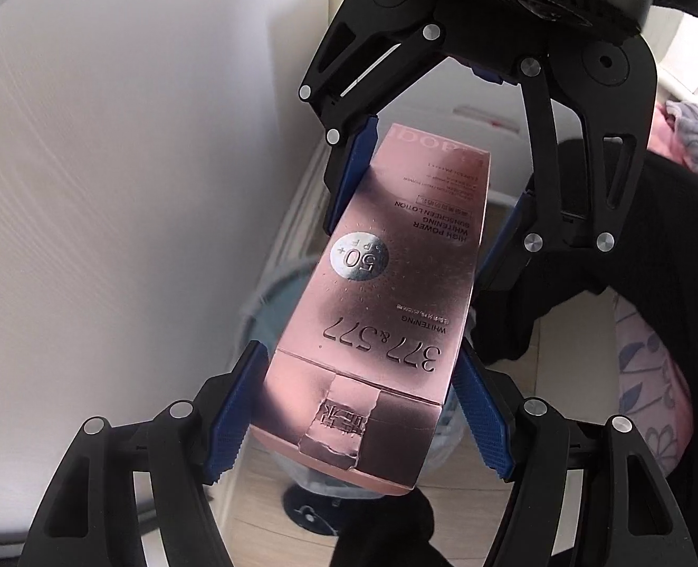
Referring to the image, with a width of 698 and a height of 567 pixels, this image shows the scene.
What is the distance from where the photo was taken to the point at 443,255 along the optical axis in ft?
0.377

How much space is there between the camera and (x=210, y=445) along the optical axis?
0.216 feet

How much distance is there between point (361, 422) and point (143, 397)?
1.042 feet

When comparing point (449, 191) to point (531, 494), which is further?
point (449, 191)

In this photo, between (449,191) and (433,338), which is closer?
(433,338)

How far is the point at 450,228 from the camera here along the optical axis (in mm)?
122

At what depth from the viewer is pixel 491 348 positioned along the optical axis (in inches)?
20.60

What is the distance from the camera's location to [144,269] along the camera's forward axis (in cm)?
26.2

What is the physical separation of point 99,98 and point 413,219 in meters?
0.221

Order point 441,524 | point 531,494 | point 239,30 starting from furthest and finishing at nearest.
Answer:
point 441,524
point 239,30
point 531,494

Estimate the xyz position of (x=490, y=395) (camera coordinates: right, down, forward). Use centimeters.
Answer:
(3.9, 3.2, 8.1)

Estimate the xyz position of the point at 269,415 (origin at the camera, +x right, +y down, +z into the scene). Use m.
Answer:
(-0.025, 0.041, 0.092)

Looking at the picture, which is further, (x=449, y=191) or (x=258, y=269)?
(x=258, y=269)

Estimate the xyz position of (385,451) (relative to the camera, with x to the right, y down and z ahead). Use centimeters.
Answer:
(1.0, 4.9, 8.6)

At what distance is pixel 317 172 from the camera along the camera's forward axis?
675mm

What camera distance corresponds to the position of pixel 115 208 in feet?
0.667

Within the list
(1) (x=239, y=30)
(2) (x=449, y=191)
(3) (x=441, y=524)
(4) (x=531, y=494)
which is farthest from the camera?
(3) (x=441, y=524)

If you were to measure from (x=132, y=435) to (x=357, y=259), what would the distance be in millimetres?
92

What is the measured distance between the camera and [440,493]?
590mm

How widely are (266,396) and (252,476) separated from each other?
2.457ft

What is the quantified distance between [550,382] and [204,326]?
27.53 inches

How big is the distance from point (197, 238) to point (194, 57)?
20.1 centimetres

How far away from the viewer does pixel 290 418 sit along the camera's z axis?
91mm
